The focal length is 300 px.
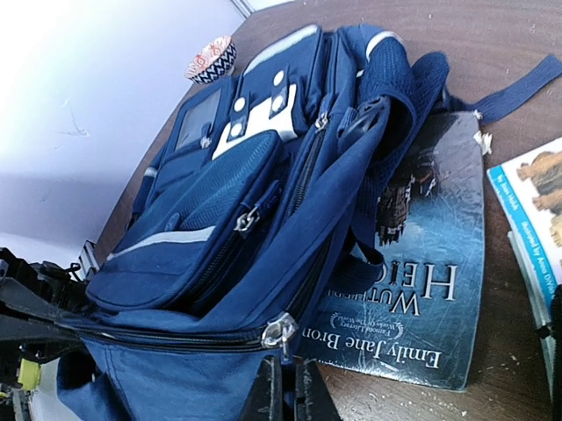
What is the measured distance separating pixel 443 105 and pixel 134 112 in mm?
610

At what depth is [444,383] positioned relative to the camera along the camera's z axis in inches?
5.76

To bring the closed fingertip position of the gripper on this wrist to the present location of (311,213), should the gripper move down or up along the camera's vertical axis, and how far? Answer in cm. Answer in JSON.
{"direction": "up", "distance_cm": 5.3}

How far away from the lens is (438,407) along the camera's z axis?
0.507 ft

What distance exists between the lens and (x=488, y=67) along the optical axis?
0.786 ft

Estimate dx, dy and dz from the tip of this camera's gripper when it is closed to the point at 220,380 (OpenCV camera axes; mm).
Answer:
(-29, 17, 16)

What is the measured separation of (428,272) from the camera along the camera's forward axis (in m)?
0.18

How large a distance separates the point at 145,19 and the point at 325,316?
701 mm

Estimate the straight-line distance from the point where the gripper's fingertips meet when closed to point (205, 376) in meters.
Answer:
0.04

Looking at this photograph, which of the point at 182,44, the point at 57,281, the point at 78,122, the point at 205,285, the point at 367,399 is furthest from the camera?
the point at 182,44

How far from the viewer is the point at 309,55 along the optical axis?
0.26 metres

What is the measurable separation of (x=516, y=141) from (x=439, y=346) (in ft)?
0.60

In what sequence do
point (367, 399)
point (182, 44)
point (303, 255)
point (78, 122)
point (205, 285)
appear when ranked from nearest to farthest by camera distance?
1. point (303, 255)
2. point (205, 285)
3. point (367, 399)
4. point (78, 122)
5. point (182, 44)

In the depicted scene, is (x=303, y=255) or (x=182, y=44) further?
(x=182, y=44)

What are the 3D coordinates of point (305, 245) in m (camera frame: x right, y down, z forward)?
(0.008, 0.014, 0.115)

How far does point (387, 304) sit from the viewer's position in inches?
7.51

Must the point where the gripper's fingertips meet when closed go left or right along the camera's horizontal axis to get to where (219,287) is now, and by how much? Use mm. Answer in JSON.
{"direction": "left", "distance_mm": 35}

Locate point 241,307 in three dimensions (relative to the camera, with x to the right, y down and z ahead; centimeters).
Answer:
(-1.6, 3.6, 10.5)

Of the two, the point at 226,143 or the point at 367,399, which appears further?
the point at 226,143

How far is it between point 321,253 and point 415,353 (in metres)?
0.11

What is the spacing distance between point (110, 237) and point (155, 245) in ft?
1.44

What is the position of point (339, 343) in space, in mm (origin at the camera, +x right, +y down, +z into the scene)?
(39, 97, 197)

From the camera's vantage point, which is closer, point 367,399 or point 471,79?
point 367,399

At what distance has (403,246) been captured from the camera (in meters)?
0.20

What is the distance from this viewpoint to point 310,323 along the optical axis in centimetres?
21.4

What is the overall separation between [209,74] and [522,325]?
55.6 centimetres

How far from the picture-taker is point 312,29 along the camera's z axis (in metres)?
0.28
